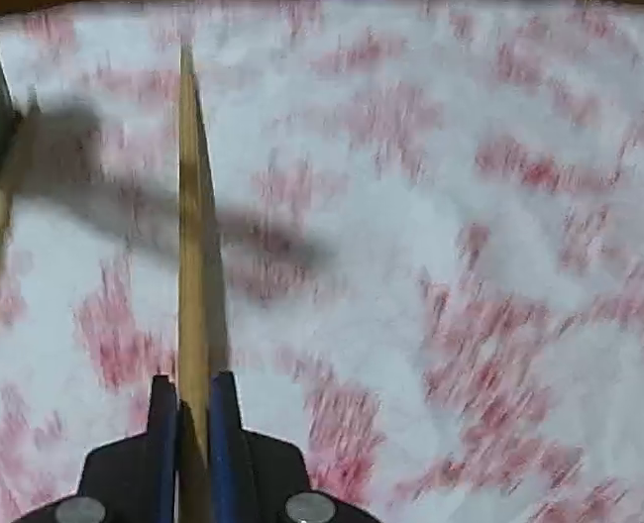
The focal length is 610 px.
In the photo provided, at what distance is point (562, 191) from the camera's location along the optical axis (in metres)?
0.225

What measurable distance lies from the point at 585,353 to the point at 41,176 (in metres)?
0.200

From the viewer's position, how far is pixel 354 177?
0.222 meters

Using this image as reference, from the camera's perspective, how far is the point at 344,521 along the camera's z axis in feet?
0.258

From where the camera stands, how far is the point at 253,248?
19.4cm

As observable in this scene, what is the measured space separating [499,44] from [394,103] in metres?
0.096

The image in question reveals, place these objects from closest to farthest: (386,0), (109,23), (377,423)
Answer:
(377,423), (109,23), (386,0)

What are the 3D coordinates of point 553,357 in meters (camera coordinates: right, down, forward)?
(0.070, 0.028, 0.171)

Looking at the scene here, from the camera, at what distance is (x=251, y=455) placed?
3.66 inches

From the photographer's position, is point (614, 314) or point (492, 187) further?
point (492, 187)

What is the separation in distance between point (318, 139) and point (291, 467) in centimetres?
16.5

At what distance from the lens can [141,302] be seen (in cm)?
17.6

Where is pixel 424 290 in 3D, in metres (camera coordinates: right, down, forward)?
(0.032, 0.009, 0.187)

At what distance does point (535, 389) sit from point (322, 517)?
10.5 centimetres

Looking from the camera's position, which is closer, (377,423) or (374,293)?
(377,423)

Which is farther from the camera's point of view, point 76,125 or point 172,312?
point 76,125

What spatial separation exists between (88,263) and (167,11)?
186mm

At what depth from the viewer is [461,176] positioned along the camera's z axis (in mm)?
227

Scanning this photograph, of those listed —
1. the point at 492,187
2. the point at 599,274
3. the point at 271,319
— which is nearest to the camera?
the point at 271,319

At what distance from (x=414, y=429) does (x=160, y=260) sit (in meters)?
0.094

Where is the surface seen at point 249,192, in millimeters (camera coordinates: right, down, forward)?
(-25, -24, 213)

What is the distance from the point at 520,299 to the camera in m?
0.186

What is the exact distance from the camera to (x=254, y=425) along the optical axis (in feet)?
0.494
